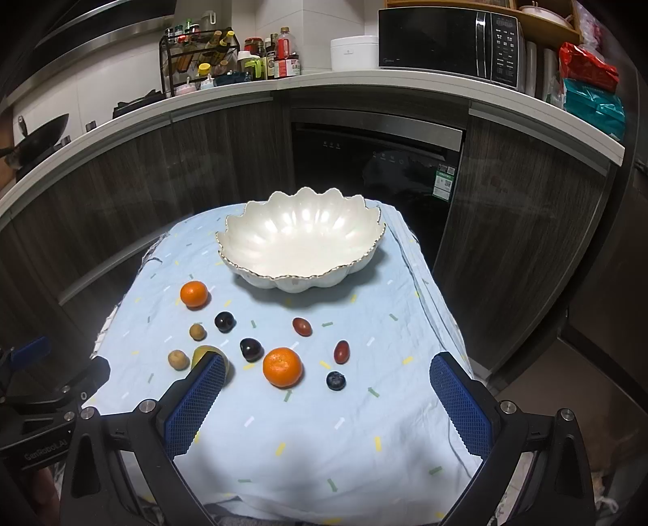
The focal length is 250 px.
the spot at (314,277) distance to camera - 317 mm.
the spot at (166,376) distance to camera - 266 mm.
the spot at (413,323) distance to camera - 321 mm.
